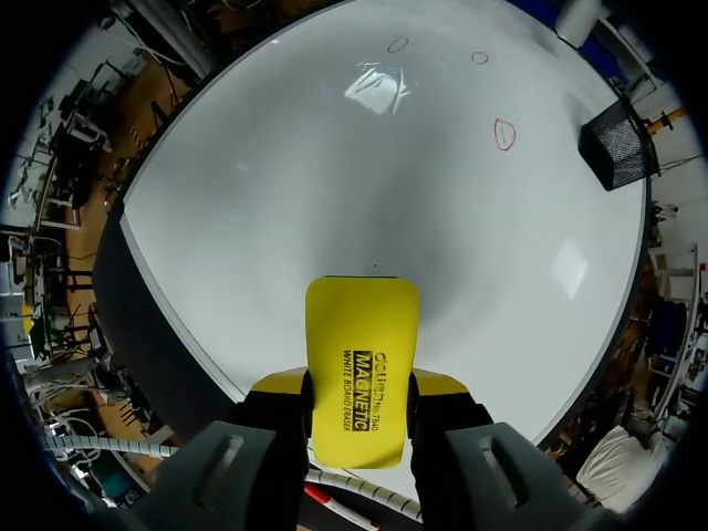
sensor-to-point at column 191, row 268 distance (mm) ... 171
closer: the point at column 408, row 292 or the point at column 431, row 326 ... point at column 408, row 292
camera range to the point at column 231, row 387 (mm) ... 168
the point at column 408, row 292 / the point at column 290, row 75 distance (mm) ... 241
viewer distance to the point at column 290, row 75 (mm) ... 170
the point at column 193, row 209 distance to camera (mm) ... 172
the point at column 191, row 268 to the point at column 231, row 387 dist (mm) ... 113
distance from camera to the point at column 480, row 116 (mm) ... 160
